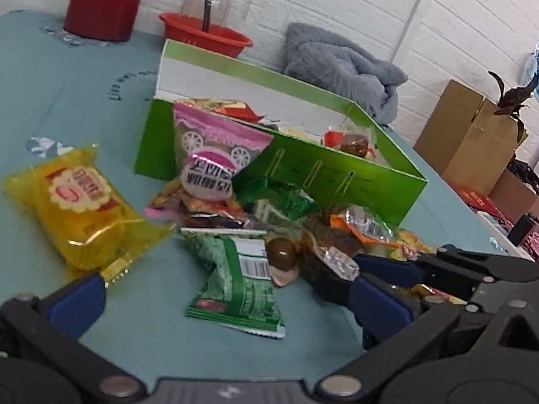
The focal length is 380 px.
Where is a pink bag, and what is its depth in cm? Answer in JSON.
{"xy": [210, 156], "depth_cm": 26.3}
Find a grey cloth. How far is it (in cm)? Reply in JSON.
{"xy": [342, 70], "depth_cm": 67.2}
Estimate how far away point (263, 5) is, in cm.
74.5
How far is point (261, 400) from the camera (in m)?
0.05
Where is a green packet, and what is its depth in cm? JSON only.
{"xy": [236, 278], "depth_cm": 21.3}
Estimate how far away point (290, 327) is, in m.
0.23
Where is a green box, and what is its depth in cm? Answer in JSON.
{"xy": [321, 171], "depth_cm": 32.1}
